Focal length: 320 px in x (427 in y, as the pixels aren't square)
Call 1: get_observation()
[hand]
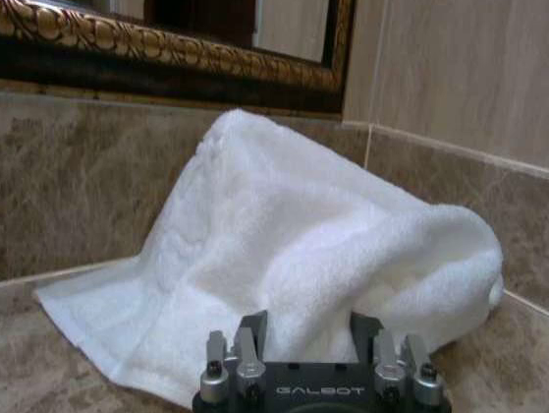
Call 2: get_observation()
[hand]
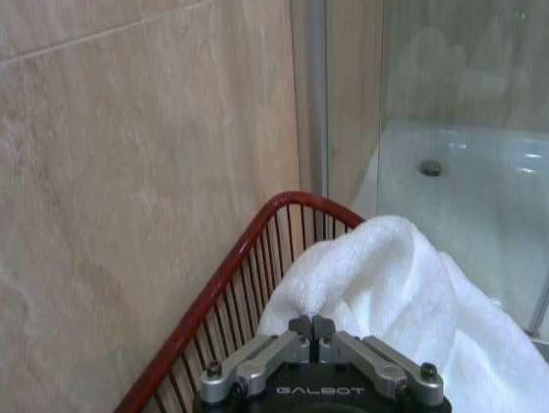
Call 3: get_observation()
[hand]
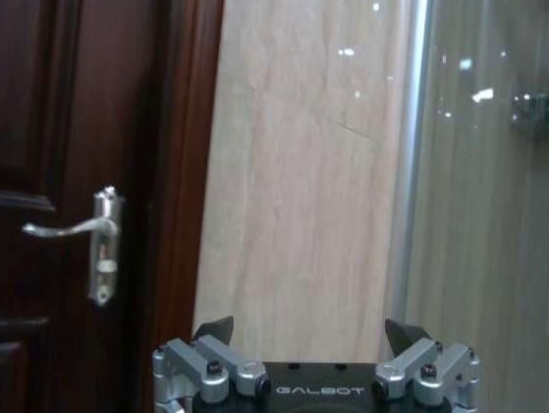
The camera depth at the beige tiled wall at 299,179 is 65.1 centimetres.
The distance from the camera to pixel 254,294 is 59.8 centimetres.
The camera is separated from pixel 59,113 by 52.3 centimetres.
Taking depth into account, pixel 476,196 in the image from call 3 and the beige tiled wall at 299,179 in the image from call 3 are 40.1 centimetres apart.
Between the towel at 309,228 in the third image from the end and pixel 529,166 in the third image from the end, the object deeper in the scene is pixel 529,166 in the third image from the end.
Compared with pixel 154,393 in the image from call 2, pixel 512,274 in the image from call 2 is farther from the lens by 18.3 centimetres.
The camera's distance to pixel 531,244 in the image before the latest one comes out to 45.1 centimetres.
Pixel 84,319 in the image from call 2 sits 25.0 centimetres from the camera.
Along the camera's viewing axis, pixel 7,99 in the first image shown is 26.2 centimetres out.
